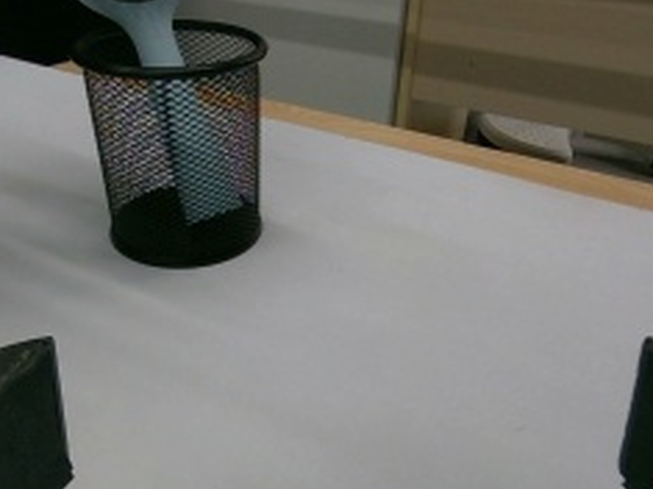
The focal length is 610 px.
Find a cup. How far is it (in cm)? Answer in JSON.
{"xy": [237, 126], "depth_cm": 27.9}
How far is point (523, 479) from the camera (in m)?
0.203
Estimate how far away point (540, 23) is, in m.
1.250
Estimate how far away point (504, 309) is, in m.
0.280
